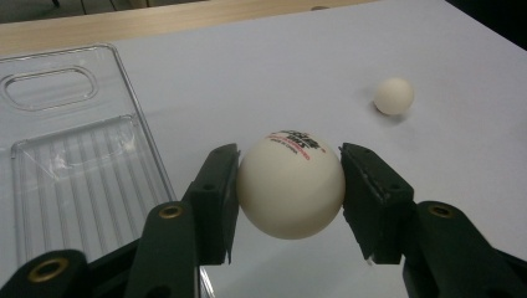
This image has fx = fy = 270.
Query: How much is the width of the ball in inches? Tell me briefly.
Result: 1.3 inches
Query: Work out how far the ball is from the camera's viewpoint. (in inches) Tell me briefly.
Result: 2.9 inches.
